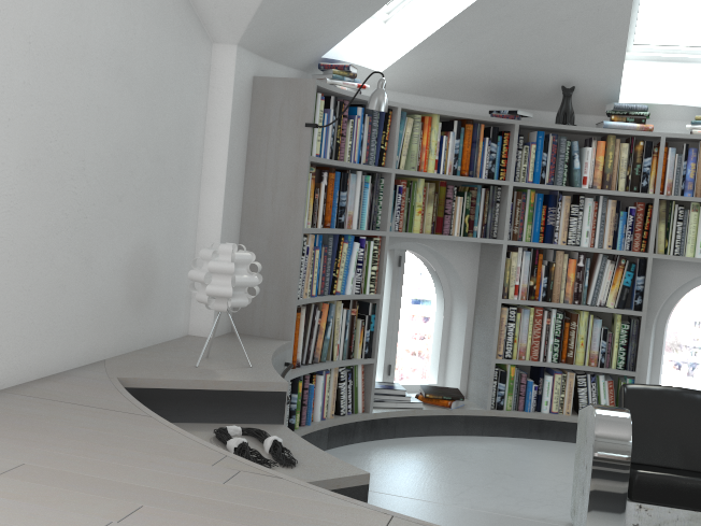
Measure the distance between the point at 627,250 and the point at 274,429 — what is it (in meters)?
3.37

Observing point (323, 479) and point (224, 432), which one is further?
point (224, 432)

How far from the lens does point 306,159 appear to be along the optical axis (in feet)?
16.1

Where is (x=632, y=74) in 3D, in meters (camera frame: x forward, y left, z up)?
(6.41, -1.86, 1.24)

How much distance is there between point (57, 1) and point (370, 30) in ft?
9.05

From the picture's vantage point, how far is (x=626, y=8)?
18.7ft

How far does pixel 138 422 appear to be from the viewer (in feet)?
9.78

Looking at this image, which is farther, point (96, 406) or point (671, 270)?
point (671, 270)

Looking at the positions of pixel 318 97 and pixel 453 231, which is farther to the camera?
pixel 453 231

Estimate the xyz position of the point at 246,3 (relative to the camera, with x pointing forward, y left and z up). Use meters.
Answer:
(4.34, 0.48, 1.19)

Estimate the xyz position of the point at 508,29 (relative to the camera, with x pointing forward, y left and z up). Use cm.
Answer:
(579, -95, 141)

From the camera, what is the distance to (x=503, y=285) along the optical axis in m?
6.25

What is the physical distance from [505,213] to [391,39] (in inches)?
52.8

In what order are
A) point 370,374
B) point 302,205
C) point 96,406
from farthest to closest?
point 370,374
point 302,205
point 96,406

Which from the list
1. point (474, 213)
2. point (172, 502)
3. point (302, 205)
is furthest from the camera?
point (474, 213)

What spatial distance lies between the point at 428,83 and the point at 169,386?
125 inches

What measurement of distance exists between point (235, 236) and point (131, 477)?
2645 mm

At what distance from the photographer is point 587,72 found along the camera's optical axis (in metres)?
6.20

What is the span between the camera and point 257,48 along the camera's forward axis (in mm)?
4904

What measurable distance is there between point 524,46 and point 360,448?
2.65 m

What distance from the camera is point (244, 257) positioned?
157 inches

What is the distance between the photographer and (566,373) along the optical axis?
6422 mm

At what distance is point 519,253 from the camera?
6.29 metres
